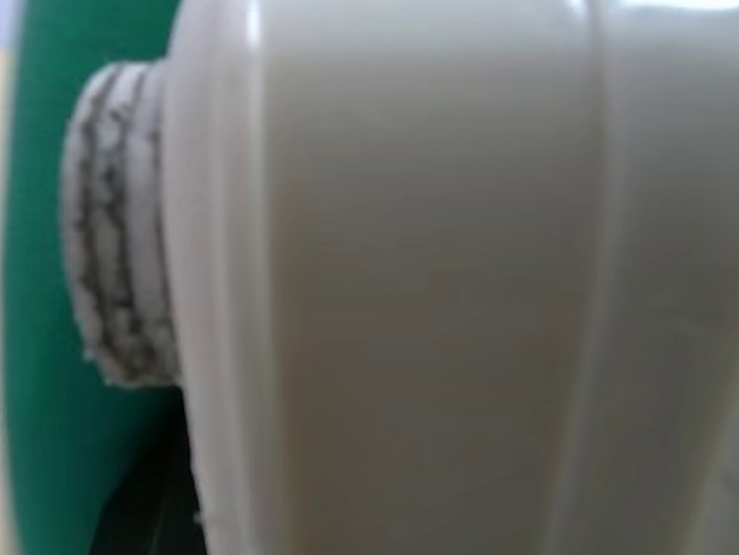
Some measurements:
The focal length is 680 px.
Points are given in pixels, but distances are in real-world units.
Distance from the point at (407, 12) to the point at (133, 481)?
approximately 4.9 centimetres
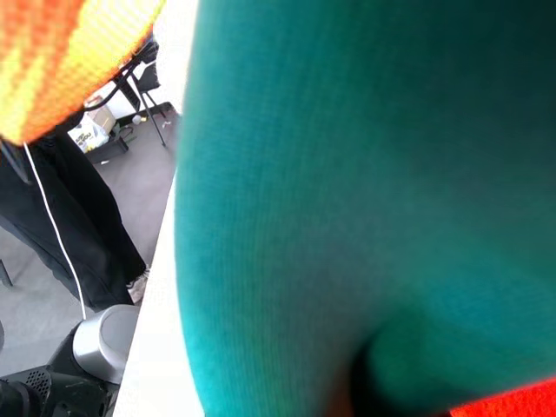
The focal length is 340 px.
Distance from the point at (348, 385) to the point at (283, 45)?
approximately 6.0 centimetres
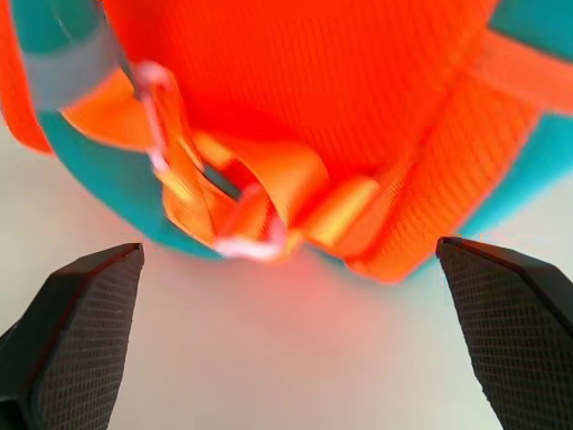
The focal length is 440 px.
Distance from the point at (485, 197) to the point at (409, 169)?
approximately 2.1 centimetres
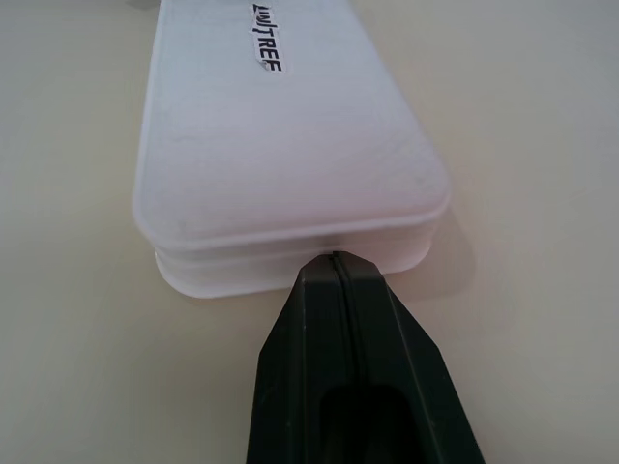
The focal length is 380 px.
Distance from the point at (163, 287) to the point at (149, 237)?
approximately 2.7 centimetres
